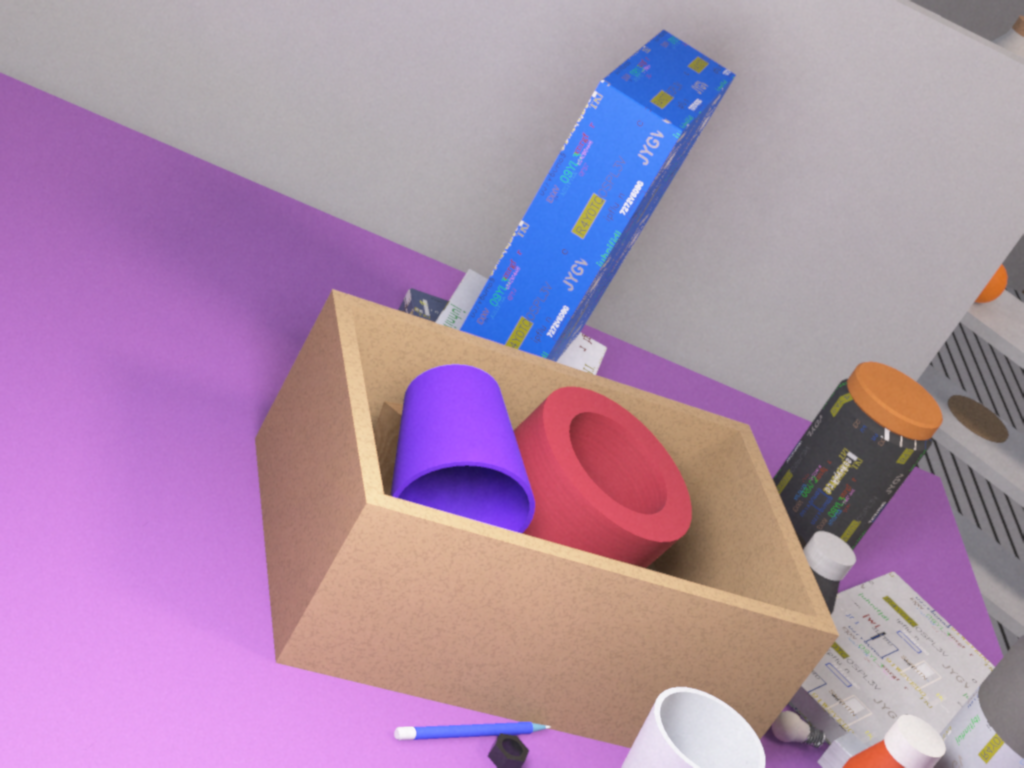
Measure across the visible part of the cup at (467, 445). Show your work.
True span: about 6.8 cm
Opposite edges: (399, 436), (519, 453)
Apparent span = sqrt((519 - 399)^2 + (453 - 436)^2) = 121 px
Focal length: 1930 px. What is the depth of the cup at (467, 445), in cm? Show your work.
Depth = focal length * true span / apparent span = 1930 * 6.8 / 121 = 108.5 cm
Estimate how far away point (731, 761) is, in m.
1.054
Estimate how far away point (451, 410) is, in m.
1.068
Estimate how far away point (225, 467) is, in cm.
117.0
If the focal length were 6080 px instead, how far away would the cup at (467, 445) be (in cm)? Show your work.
Depth = focal length * true span / apparent span = 6080 * 6.8 / 121 = 341.7 cm
